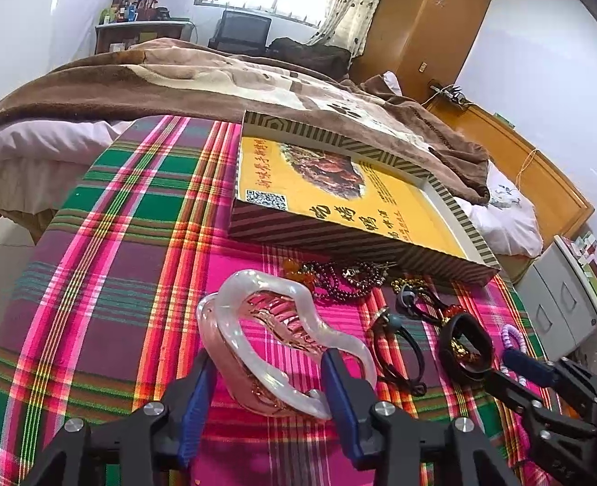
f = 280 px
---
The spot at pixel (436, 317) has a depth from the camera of 223 millimetres.
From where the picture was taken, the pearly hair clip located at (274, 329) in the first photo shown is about 119 millimetres away.
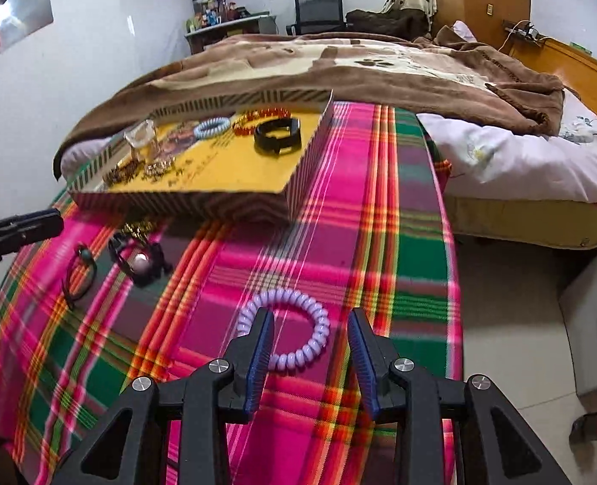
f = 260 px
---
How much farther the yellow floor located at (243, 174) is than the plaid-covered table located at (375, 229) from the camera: 61 millimetres.
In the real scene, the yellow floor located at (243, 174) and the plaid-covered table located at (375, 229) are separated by 141 millimetres, point to point.
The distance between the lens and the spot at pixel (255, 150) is 279 millimetres.
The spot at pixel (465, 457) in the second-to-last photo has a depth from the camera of 45 millimetres.
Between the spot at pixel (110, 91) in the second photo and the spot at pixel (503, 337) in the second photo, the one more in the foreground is the spot at pixel (503, 337) in the second photo.
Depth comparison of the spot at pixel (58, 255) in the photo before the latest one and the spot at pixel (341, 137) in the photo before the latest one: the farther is the spot at pixel (341, 137) in the photo before the latest one.
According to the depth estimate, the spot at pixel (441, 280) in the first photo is 274 millimetres from the camera.
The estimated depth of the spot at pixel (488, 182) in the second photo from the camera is 394 millimetres.
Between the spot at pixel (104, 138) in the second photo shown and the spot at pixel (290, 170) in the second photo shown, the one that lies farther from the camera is the spot at pixel (104, 138) in the second photo shown.
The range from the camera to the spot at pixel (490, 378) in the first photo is 173 millimetres.
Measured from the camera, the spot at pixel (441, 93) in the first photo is 1676 millimetres away.
